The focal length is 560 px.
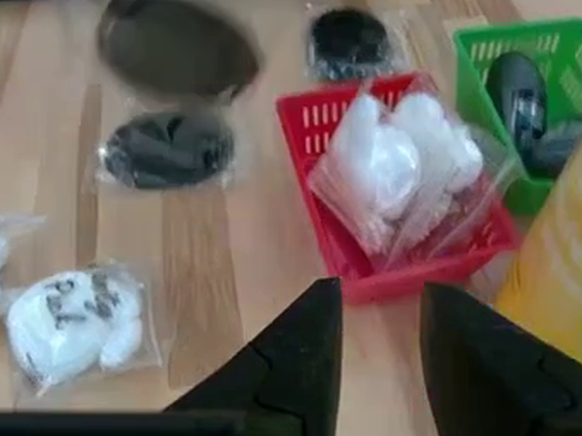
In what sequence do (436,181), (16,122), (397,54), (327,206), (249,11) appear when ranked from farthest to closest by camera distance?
(249,11) > (397,54) > (16,122) > (327,206) > (436,181)

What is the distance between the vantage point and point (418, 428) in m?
0.32

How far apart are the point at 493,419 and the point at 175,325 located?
30.3 centimetres

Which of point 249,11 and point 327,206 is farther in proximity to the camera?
point 249,11

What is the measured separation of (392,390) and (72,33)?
16.29 inches

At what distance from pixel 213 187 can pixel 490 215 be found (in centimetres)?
19.5

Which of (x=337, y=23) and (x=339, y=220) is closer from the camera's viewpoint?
(x=339, y=220)

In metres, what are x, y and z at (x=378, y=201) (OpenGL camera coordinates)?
(0.054, 0.010, -0.340)

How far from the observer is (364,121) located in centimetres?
35.3

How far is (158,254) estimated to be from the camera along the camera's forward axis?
1.254 ft

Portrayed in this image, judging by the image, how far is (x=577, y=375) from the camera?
0.216 feet

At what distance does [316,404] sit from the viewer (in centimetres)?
7.0

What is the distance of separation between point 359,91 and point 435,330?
11.35 inches

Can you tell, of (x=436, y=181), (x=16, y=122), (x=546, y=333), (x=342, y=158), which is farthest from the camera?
(x=16, y=122)

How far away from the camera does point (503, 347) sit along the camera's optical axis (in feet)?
0.24

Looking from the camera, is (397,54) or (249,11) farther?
(249,11)

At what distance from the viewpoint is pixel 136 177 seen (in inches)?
16.47

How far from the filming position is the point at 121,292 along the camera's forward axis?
0.33 m

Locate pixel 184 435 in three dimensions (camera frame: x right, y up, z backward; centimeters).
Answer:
(-0.7, -1.4, -3.7)

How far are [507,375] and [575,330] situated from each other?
0.664 feet

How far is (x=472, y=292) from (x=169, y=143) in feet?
0.81

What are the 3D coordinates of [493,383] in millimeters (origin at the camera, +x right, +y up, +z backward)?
(26, -21, -69)

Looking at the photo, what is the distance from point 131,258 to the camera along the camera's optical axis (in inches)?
15.04
